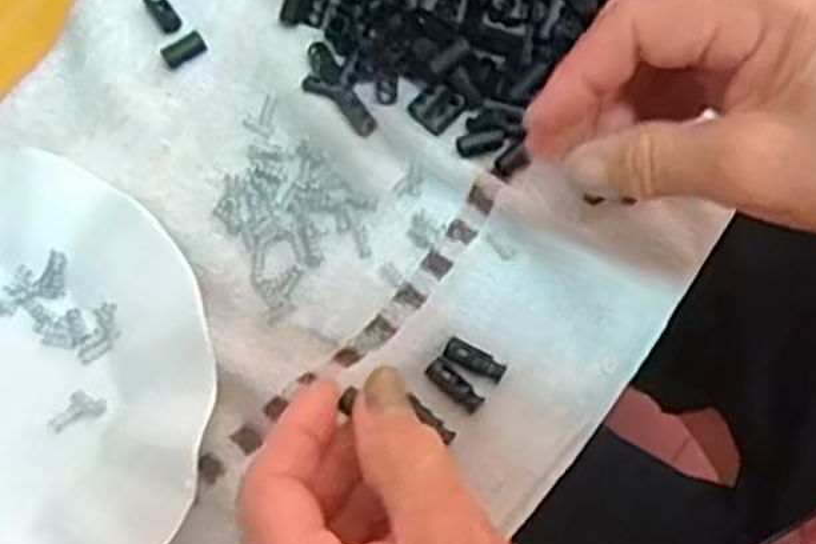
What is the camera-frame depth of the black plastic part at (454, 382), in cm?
34.8
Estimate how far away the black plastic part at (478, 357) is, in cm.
35.1
